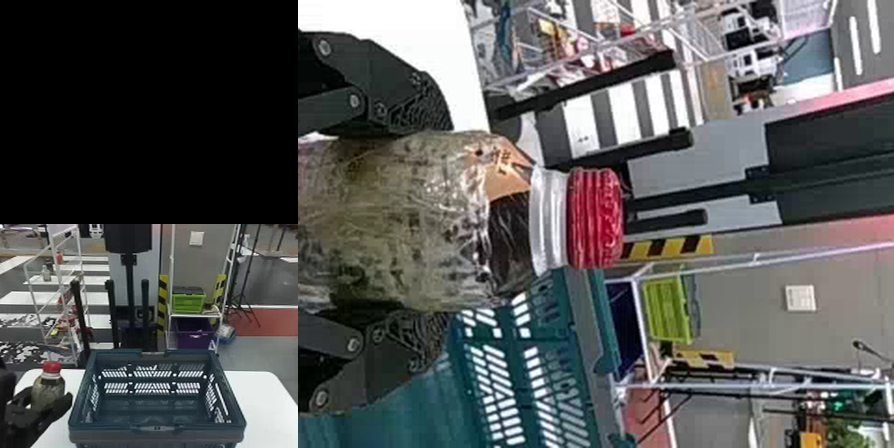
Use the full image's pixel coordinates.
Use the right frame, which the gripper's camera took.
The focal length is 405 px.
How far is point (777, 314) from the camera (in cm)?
201.5
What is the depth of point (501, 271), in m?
0.142
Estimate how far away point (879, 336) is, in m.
1.823
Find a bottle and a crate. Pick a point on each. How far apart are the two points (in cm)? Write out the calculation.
Bottle: pixel (417, 219), depth ≈ 13.7 cm
Crate: pixel (521, 374), depth ≈ 51.2 cm
Difference across the image ≈ 19.8 cm
Depth difference = 51.2 - 13.7 = 37.5 cm
Straight-line distance = √(difference across the image² + depth difference²) = √(19.8² + 37.5²) = 42.4 cm
